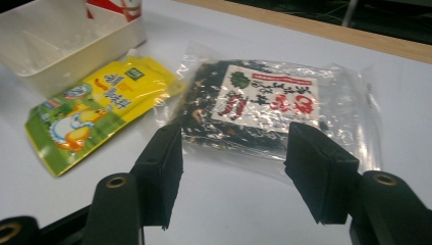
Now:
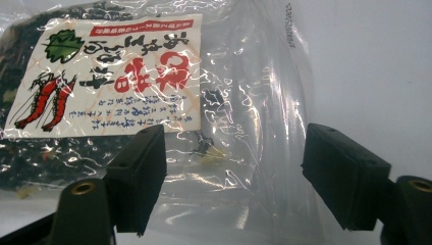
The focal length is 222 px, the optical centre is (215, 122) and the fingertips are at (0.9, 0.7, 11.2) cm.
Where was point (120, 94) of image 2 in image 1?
[273, 111]
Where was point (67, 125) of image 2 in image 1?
[243, 119]
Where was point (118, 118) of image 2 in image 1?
[271, 122]
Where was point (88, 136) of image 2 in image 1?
[254, 127]
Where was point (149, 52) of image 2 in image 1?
[288, 93]
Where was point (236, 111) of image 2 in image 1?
[338, 133]
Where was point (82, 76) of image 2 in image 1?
[251, 97]
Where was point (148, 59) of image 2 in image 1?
[288, 96]
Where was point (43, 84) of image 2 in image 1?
[230, 97]
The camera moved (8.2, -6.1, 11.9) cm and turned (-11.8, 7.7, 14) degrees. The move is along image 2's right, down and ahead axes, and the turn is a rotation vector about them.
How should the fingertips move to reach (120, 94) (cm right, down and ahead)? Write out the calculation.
In image 1: (273, 111)
Lens distortion: small
Without the rotation = (273, 111) rotated by (11.8, -7.7, -14) degrees = (234, 55)
Disparity in x = 234 - 120 = 114 px
Pixels from centre = 234 - 215 = 19 px
Depth = (focal length * move right - pixels from centre * move ahead) / disparity = (222 * 8.2 - 19 * 11.9) / 114 = (1820.4 - 226.1) / 114 = 1594.3 / 114 = 14.0 cm
Right of the camera = (x - centre x) * depth / focal length = (120 - 215) * 14.0 / 222 = -6.0 cm
Down from the camera = (y - centre y) * depth / focal length = (94 - 122) * 14.0 / 222 = -1.8 cm
Offset = (right, down, depth) - fingertips = (-6.0, -1.8, 14.0) - (0.9, 0.7, 11.2) = (-6.9, -2.5, 2.8) cm
Between the fingers? no
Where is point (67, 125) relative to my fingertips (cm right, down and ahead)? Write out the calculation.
In image 1: (243, 119)
Lens distortion: small
Without the rotation = (243, 119) rotated by (11.8, -7.7, -14) degrees = (206, 70)
Disparity in x = 206 - 67 = 139 px
Pixels from centre = 206 - 215 = -9 px
Depth = (focal length * move right - pixels from centre * move ahead) / disparity = (222 * 8.2 - (-9) * 11.9) / 139 = (1820.4 - (-107.1)) / 139 = 1927.5 / 139 = 13.9 cm
Right of the camera = (x - centre x) * depth / focal length = (67 - 215) * 13.9 / 222 = -9.3 cm
Down from the camera = (y - centre y) * depth / focal length = (125 - 122) * 13.9 / 222 = 0.2 cm
Offset = (right, down, depth) - fingertips = (-9.3, 0.2, 13.9) - (0.9, 0.7, 11.2) = (-10.2, -0.5, 2.7) cm
Between the fingers? no
